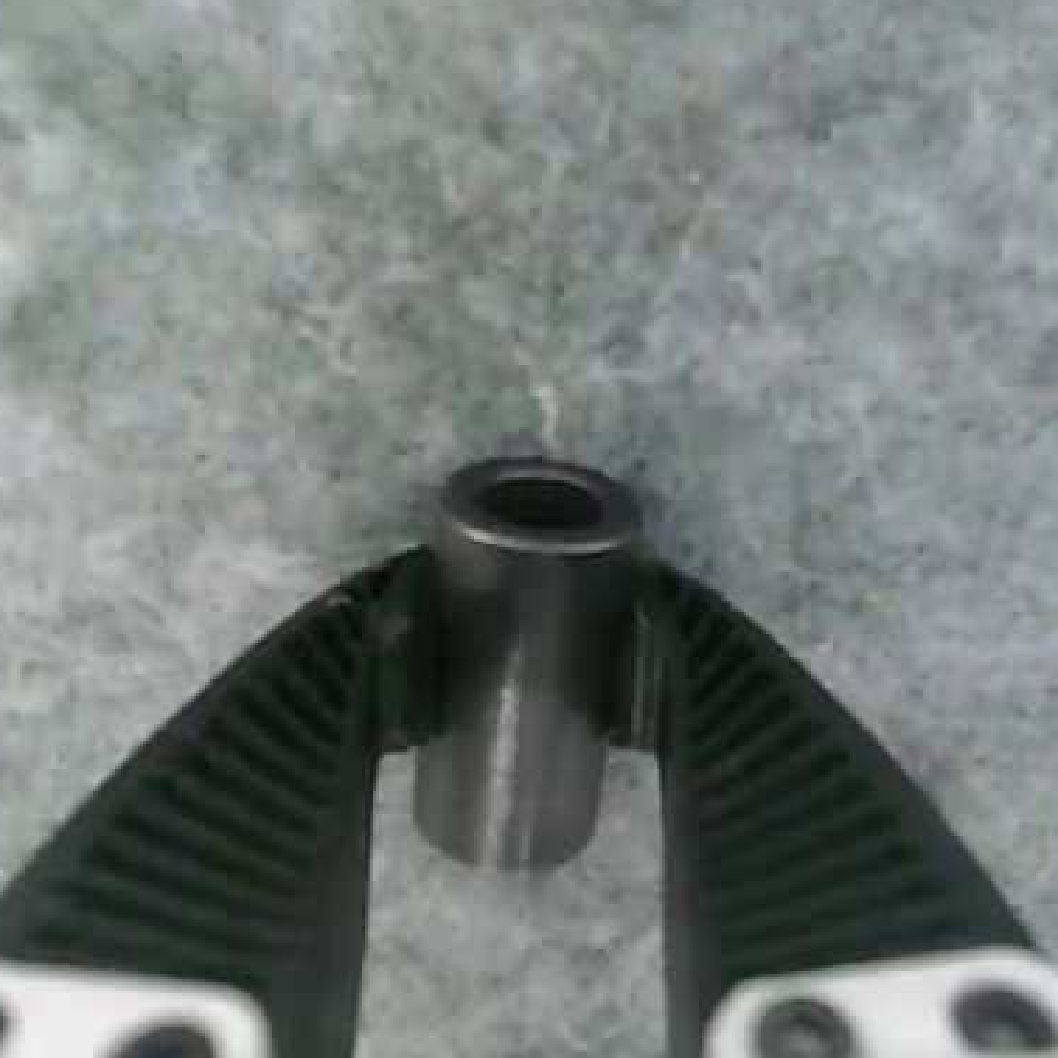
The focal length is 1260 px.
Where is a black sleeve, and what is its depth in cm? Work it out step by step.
Position in the image: (523, 700)
Edges: (525, 870), (557, 464)
Apparent size = sqrt((557 - 525)^2 + (870 - 464)^2) = 407 px
True size ≈ 3.8 cm
Depth = focal length * true size / apparent size = 1260 * 3.8 / 407 = 11.8 cm
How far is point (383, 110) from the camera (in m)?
0.11
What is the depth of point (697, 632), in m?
0.11
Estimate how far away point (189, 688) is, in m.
0.13
